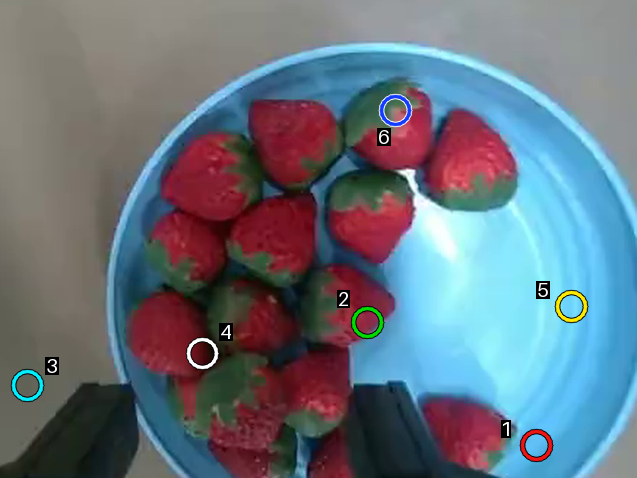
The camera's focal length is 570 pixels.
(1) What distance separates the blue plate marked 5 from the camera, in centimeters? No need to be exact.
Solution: 22 centimeters
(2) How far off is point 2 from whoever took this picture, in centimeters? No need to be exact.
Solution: 20 centimeters
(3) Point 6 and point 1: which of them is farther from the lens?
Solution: Point 1
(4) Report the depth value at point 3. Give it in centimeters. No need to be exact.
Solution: 25 centimeters
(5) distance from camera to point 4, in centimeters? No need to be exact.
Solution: 21 centimeters
